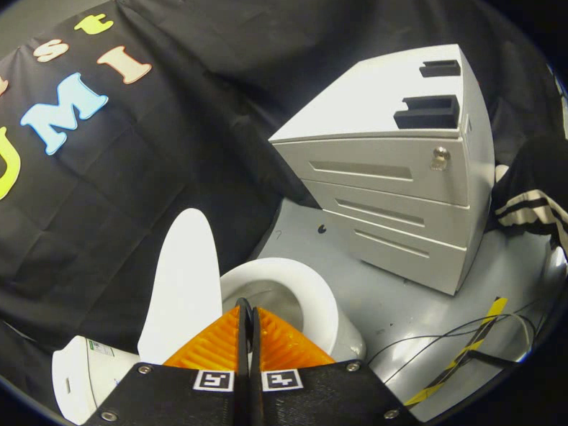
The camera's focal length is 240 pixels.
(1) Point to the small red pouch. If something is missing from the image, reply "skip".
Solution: skip
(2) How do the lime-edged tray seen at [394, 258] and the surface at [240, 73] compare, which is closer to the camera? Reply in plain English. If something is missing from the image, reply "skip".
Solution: skip
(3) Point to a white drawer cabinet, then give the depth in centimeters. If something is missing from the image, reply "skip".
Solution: [397, 178], 30.8 cm
